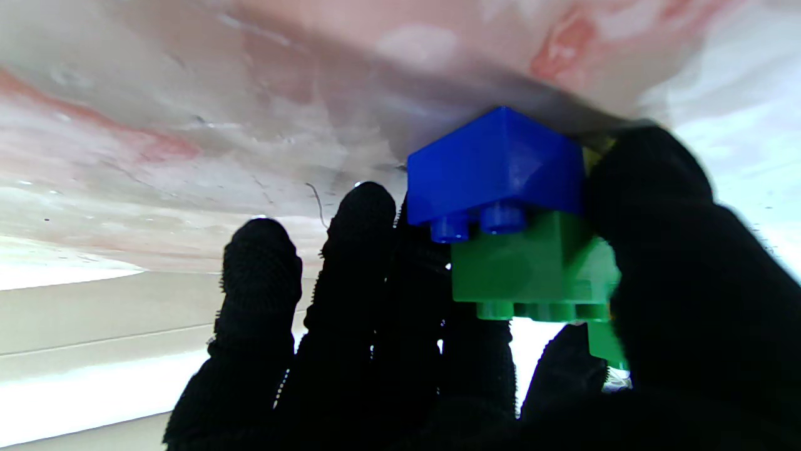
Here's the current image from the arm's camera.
Prompt: What would you say the width of the blue brick is?
Response: 2.4 cm

